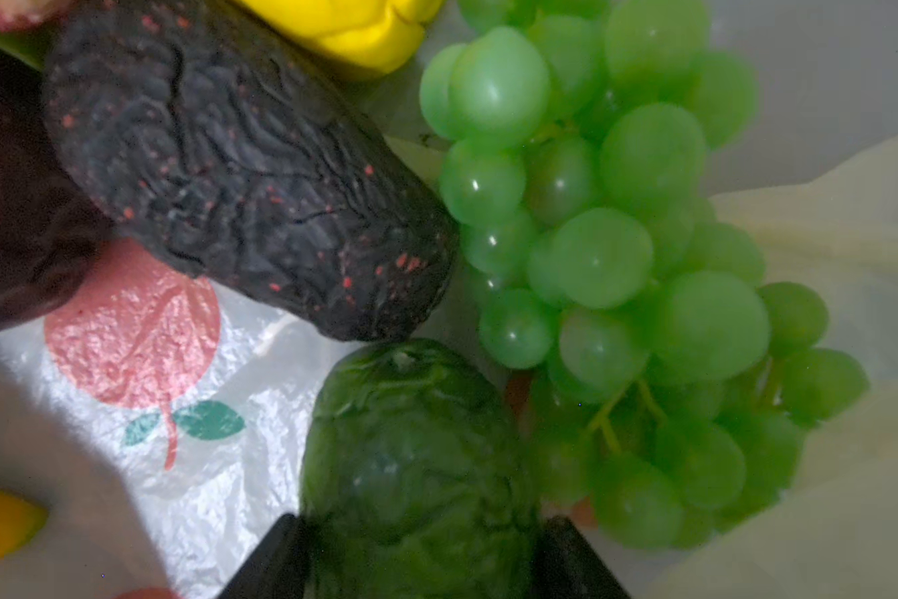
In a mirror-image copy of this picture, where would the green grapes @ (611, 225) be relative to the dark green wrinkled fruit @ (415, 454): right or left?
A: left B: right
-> A
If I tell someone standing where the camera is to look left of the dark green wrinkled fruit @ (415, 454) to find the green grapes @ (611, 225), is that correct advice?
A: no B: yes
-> A
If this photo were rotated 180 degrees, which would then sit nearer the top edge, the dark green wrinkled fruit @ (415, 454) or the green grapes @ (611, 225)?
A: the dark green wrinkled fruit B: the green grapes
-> A
